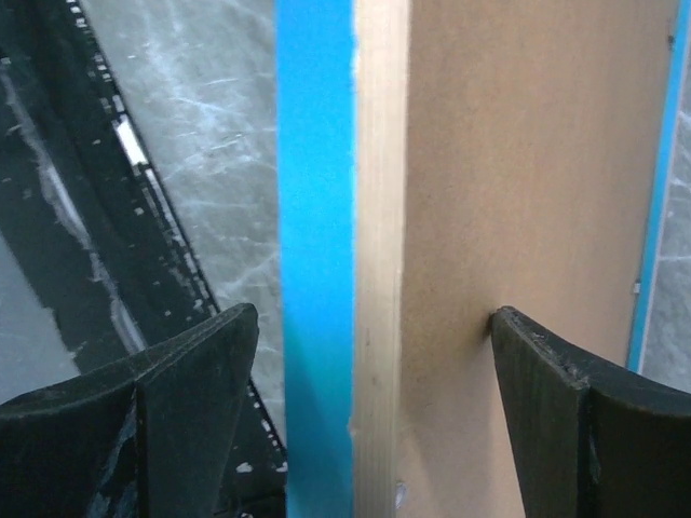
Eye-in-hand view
Query: How far does the point at (618, 490) lie from the point of view of this shot?
A. 21 millimetres B. 64 millimetres C. 36 millimetres
Result: B.
Query: So how far is the point at (333, 476) from the point at (123, 438)?
A. 192 millimetres B. 352 millimetres C. 58 millimetres D. 105 millimetres
Result: C.
Query: What's the distance between the point at (232, 376) and the point at (306, 451)?
A. 28 millimetres B. 8 millimetres C. 15 millimetres
Result: A.
Query: Has the point at (306, 451) got more than 200 millimetres of space between it and the camera?
A. Yes B. No
Result: B.
Query: Which object lies further away from the lens, the point at (123, 438) or the point at (232, 376)?
A. the point at (232, 376) B. the point at (123, 438)
Result: A.
